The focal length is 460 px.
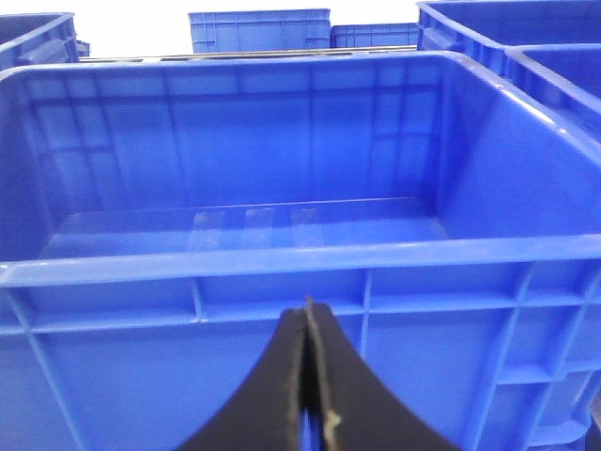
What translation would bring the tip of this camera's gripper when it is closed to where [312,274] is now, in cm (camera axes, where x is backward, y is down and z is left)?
(-5.7, -1.0, -0.2)

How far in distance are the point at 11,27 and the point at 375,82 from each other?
0.573 meters

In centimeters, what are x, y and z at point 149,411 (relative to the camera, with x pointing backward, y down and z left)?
(-21.3, 9.0, 7.1)

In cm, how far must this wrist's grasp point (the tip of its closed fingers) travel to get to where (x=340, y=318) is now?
7.1

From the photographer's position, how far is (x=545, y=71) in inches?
14.86

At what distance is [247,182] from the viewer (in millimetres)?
486

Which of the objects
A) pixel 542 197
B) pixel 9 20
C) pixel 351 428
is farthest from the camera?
pixel 9 20

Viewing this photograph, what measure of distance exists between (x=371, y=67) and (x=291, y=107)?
3.30 inches

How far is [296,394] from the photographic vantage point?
77mm

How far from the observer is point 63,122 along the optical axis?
0.443 meters

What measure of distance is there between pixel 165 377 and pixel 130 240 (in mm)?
279

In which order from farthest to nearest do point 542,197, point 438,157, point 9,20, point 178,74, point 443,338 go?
point 9,20
point 438,157
point 178,74
point 542,197
point 443,338

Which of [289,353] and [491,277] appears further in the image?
[491,277]

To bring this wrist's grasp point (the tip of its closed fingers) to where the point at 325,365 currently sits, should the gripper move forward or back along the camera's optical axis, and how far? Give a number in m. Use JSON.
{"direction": "back", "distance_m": 0.032}

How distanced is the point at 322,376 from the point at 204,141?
15.93 inches

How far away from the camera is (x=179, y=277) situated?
168mm

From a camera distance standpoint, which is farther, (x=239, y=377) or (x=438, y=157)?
(x=438, y=157)

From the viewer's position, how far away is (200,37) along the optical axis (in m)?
1.221

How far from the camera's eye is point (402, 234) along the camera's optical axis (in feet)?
1.494

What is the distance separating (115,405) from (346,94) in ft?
1.099

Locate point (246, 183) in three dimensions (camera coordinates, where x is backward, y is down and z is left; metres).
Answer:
(-0.486, -0.034, 0.061)

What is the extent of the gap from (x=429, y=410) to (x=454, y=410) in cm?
1.2

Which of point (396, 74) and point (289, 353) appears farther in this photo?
point (396, 74)

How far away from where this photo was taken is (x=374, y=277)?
0.176 metres

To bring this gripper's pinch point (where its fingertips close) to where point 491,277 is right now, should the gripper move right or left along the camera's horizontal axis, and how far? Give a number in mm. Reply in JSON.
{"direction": "right", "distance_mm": 72}

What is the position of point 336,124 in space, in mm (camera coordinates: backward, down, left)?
(-459, -91, -33)

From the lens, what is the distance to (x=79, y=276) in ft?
0.536
